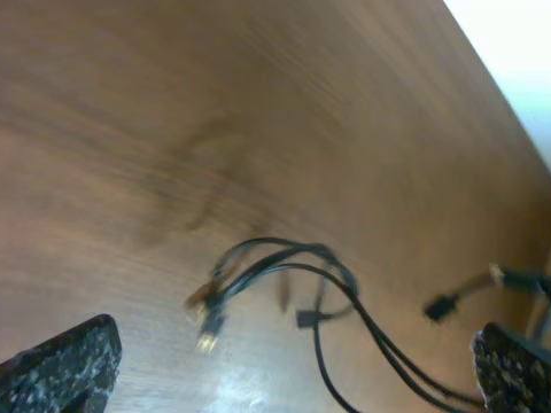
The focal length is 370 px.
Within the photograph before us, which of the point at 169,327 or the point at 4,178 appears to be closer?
the point at 4,178

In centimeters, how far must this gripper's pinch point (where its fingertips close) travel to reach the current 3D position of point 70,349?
5.1

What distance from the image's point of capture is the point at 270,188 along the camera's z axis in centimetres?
40.7

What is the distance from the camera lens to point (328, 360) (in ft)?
1.624

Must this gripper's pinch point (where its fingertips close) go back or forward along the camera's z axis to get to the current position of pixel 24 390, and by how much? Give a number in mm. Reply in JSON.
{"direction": "back", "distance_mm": 30}

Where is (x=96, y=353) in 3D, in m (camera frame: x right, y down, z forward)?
(-0.040, 0.033, 0.086)

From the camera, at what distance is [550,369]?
0.067 m

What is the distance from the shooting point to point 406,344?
58.9 centimetres

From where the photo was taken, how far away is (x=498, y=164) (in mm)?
676

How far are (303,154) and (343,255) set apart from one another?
0.483ft

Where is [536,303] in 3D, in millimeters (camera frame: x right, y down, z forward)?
(657, 245, 879)

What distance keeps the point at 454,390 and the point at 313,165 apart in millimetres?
577

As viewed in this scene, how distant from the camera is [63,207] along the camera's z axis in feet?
1.003

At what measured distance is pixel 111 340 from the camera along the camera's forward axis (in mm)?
93

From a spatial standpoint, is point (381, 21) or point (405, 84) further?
point (405, 84)

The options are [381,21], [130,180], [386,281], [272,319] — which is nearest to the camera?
[130,180]

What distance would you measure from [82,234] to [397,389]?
0.532 m

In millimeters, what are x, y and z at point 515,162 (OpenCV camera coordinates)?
(487, -90, 713)

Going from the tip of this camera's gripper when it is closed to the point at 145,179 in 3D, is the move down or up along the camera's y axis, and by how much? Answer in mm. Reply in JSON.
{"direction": "up", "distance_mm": 57}

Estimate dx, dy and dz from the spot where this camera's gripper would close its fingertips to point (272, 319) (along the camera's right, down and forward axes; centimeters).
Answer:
(-1.0, 9.7, 33.8)

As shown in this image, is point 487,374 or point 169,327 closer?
point 487,374

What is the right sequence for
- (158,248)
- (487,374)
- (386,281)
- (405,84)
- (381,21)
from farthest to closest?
(386,281), (405,84), (381,21), (158,248), (487,374)

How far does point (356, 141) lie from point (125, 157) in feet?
0.891

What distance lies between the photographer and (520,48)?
535 millimetres

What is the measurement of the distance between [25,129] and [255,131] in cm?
19.2

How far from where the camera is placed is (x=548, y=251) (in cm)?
87.8

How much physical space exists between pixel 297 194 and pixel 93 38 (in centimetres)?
24.0
